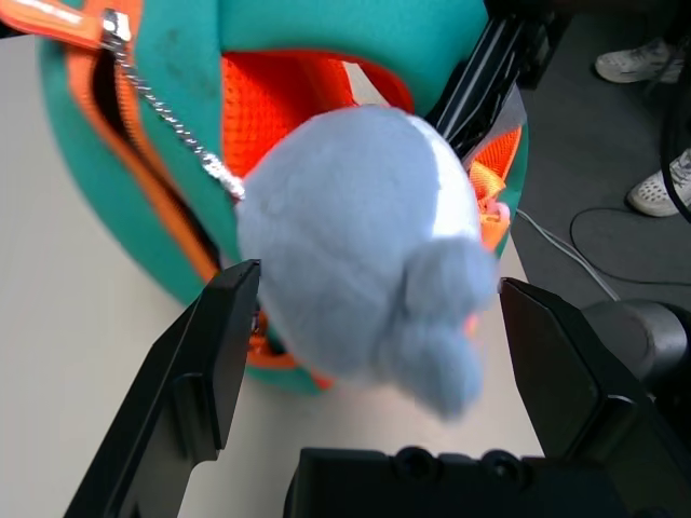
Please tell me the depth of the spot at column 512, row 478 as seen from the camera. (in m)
0.061 m

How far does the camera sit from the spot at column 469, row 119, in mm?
151 mm

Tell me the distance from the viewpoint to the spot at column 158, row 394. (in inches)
2.9 in

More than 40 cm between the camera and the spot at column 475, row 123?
no

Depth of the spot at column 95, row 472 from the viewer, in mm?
60 mm

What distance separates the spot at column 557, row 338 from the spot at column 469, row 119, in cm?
8.9 cm

